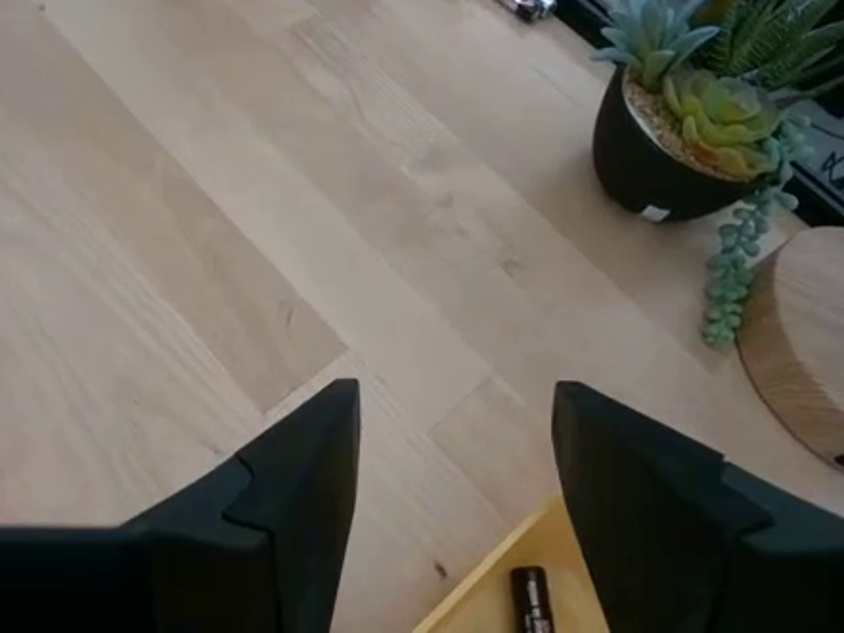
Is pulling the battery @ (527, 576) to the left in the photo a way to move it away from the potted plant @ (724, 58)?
yes

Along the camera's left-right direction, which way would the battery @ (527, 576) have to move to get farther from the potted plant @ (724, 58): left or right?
left

